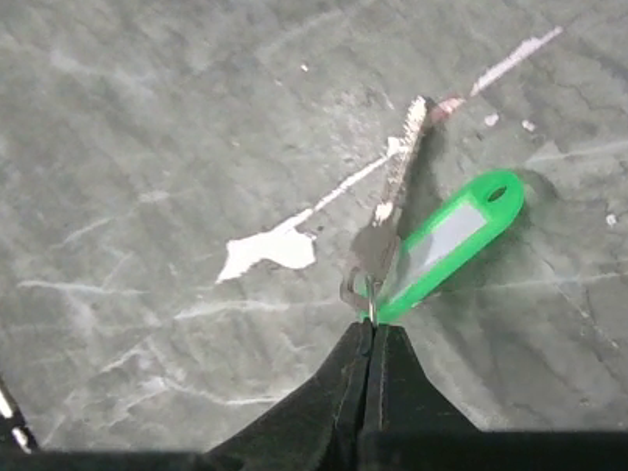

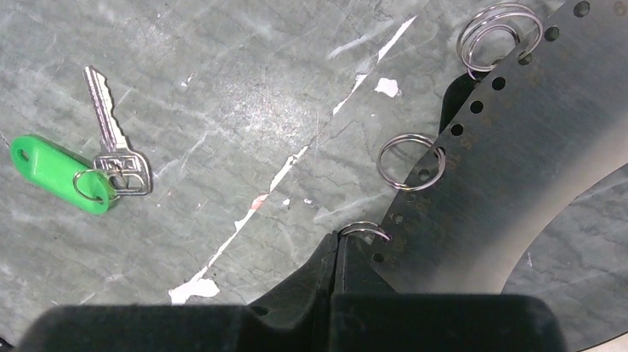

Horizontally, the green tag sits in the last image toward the left.
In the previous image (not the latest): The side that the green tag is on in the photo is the right.
